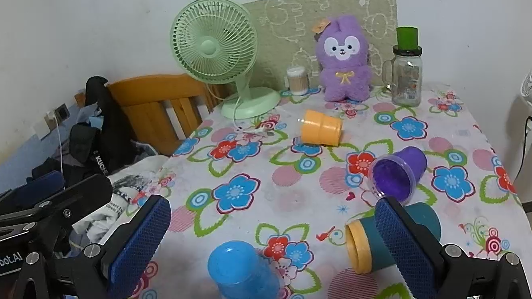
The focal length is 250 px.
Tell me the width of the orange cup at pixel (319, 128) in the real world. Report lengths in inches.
3.0 in.
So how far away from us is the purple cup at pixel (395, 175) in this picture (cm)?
35.1 cm.
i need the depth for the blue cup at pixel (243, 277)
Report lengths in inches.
7.7 in.
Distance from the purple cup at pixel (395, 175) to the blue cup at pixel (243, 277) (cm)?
27.6 cm.
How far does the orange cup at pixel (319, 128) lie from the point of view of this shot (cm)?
44.7 cm.
